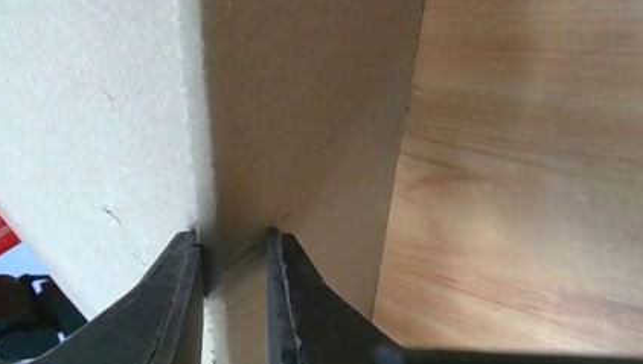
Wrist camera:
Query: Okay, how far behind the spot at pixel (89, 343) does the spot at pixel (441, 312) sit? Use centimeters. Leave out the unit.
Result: 10.9
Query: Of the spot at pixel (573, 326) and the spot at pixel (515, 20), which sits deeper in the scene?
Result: spot at pixel (573, 326)
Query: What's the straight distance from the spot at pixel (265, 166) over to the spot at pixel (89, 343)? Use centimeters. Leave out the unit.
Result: 5.7
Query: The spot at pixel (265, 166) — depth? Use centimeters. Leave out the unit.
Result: 12.8
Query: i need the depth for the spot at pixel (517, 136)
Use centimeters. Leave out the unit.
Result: 13.9
